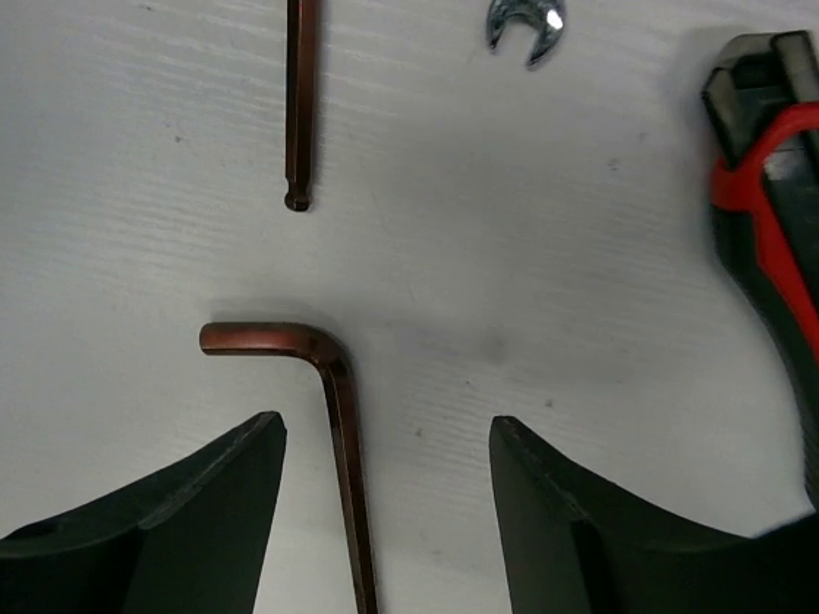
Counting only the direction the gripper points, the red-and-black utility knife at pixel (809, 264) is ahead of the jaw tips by 13 mm.
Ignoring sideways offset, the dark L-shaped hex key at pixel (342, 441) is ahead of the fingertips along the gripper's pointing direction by 7 mm.
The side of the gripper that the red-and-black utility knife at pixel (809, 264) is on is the right.
